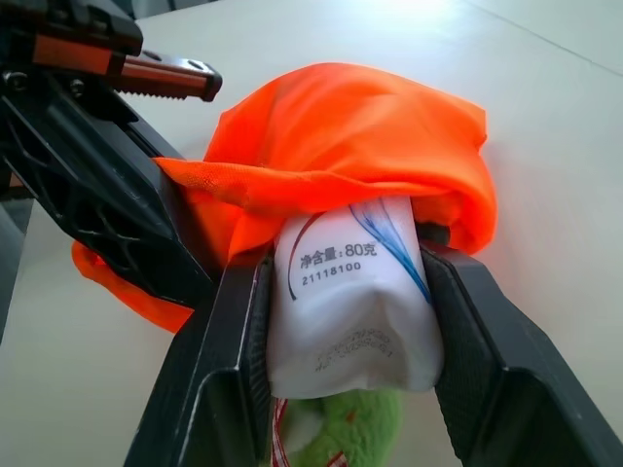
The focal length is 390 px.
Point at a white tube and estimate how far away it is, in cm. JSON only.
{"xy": [355, 302], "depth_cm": 7.0}
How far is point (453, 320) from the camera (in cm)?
7.0
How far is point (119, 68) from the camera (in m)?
0.116
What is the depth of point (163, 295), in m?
0.088
